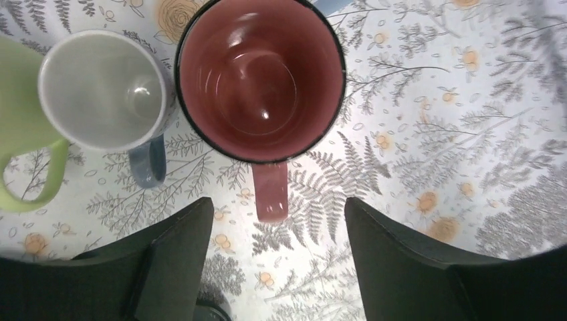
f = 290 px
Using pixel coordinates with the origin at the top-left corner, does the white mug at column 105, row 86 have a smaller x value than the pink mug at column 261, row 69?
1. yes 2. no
1.
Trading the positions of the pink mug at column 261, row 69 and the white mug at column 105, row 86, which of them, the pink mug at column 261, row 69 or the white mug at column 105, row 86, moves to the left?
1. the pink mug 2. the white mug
1.
